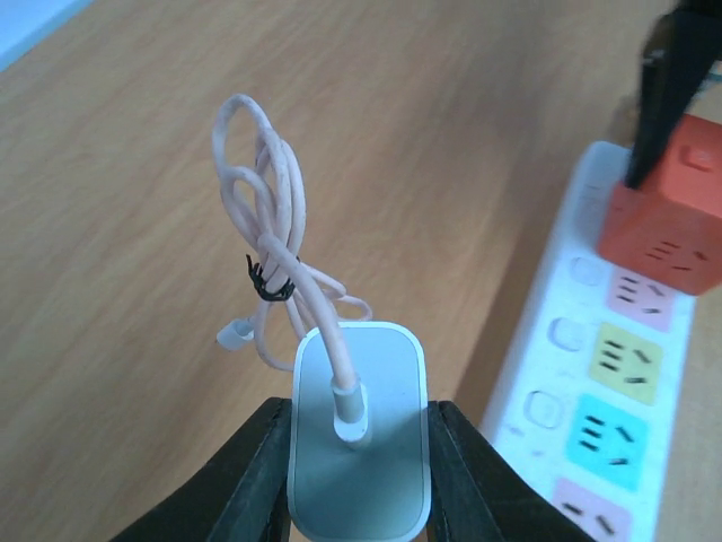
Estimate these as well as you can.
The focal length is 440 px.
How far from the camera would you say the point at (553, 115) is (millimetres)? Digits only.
337
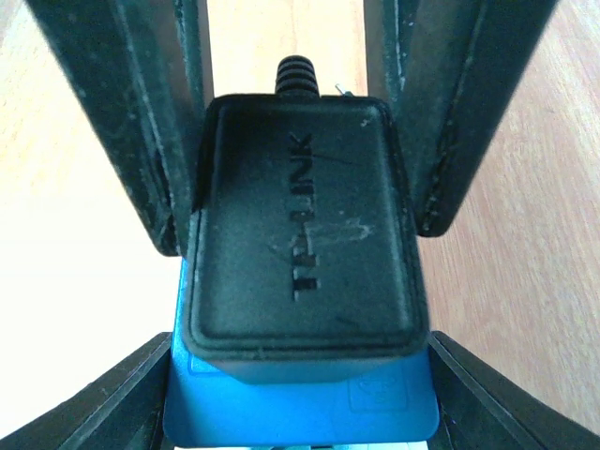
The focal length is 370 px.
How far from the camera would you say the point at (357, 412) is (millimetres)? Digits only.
75
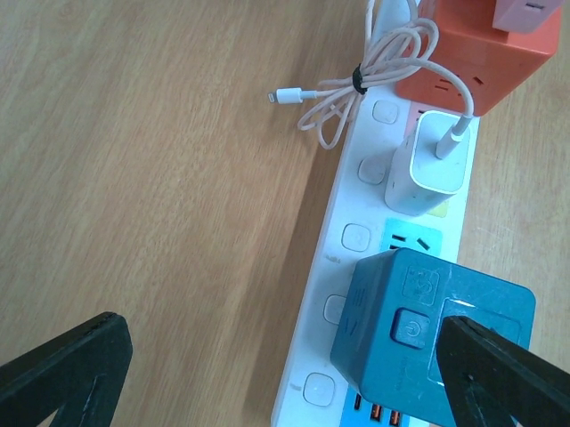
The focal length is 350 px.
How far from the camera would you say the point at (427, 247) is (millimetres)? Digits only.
198
